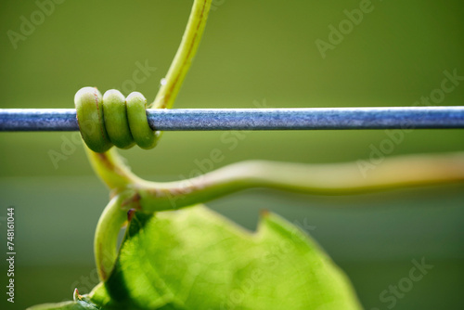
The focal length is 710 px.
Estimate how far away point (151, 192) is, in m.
0.095
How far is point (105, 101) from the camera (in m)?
0.084
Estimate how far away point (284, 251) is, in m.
0.102
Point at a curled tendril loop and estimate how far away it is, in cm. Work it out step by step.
Location: (113, 120)
Edges: (74, 103), (157, 136)
Size in pixels = √((157 - 74)² + (136 - 103)²) = 89 px
True size ≈ 1.1 cm
Distance from the camera = focal length × true size / size in pixels = 710 × 1.1 / 89 = 8.8 cm
